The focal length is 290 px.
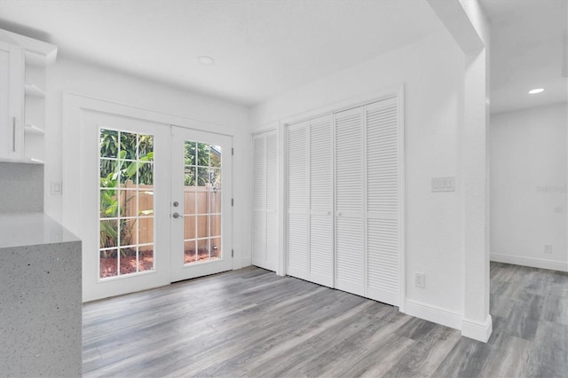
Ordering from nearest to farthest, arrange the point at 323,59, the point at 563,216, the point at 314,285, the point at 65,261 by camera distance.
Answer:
the point at 65,261 → the point at 323,59 → the point at 314,285 → the point at 563,216

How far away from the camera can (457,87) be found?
2307 millimetres

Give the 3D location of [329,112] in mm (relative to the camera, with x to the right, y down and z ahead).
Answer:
(526, -884, 3281)

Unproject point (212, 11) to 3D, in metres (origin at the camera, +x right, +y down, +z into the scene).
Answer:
(-0.53, -1.32, 2.13)

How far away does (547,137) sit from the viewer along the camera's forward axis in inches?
165

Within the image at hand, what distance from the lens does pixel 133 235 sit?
3.26 metres

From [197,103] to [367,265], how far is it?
290 centimetres

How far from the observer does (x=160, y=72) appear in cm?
312

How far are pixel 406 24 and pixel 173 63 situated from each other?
221 centimetres

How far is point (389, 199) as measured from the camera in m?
2.78

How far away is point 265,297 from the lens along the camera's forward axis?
118 inches

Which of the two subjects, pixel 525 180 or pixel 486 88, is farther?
pixel 525 180

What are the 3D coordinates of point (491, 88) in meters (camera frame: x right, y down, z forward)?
(2.65, -1.29, 3.64)

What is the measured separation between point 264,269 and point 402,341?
2305 mm

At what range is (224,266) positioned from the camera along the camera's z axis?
4012mm

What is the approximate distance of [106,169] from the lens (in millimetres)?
3082

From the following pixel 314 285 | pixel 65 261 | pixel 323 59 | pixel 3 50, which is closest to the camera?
pixel 65 261

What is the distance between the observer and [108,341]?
211 cm

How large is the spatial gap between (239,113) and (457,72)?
2830mm

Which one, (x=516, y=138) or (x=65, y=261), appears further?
(x=516, y=138)

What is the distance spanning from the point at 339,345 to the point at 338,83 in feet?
8.40

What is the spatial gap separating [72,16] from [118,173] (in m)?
1.53

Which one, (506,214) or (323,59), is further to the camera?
(506,214)
